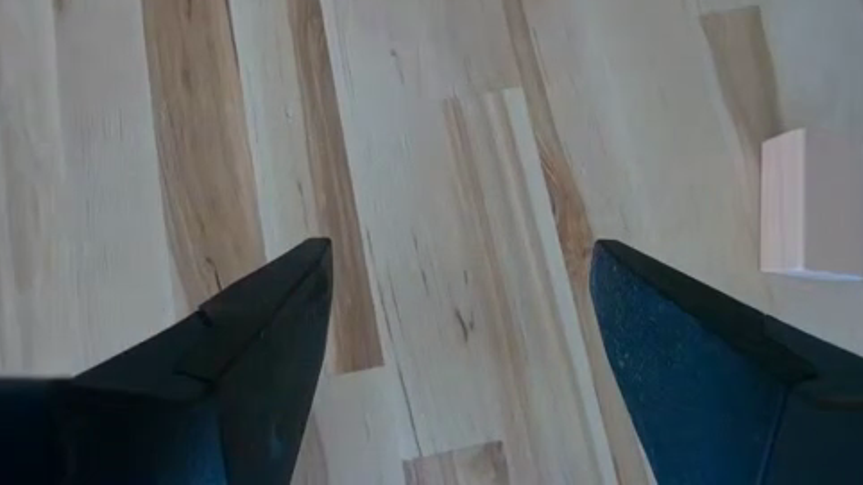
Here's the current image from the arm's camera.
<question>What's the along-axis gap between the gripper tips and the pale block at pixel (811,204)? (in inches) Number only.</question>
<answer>4.6</answer>
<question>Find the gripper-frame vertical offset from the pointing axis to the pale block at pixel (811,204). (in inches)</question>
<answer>down: 1.5</answer>
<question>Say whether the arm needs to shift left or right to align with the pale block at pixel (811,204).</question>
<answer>right</answer>
